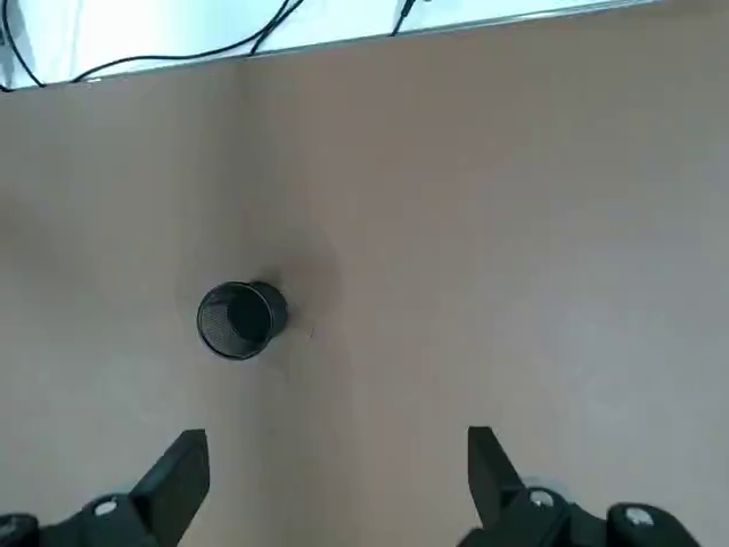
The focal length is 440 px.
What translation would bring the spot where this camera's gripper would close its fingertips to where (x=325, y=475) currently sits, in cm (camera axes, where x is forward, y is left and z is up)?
(44.2, 4.7, -21.8)

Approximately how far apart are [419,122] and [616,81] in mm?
261

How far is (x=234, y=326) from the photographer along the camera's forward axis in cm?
58.5

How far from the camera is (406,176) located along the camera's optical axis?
58.5cm

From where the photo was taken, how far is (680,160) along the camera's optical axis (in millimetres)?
569

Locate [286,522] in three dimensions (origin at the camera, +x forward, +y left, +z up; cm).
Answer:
(60.1, 10.9, -33.9)

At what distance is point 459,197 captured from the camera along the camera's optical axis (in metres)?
0.583

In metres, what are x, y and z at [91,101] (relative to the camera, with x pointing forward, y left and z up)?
(0.600, 0.376, 0.238)

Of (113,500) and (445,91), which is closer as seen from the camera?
(113,500)

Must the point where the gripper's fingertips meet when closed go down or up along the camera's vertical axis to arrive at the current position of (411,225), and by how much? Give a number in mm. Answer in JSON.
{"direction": "up", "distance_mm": 121}

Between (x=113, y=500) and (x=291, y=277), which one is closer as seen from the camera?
(x=113, y=500)

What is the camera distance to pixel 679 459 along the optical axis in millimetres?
579

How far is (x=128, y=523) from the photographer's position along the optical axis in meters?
0.089

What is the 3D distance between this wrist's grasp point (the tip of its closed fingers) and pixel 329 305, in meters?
0.439

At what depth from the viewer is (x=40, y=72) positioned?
1.987ft

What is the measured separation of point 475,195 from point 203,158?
0.369 metres

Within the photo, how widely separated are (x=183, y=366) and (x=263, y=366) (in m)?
0.111

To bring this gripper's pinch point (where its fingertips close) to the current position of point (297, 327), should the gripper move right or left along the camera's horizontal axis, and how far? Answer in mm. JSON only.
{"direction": "left", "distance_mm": 83}

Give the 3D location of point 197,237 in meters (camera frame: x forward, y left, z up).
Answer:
(0.598, 0.229, 0.052)

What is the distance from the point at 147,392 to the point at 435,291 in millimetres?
419

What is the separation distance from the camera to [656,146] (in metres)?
0.570

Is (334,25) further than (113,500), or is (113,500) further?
(334,25)

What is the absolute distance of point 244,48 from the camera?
595 millimetres

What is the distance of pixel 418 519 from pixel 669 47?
70.3cm

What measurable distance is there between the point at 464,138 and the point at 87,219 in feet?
1.722
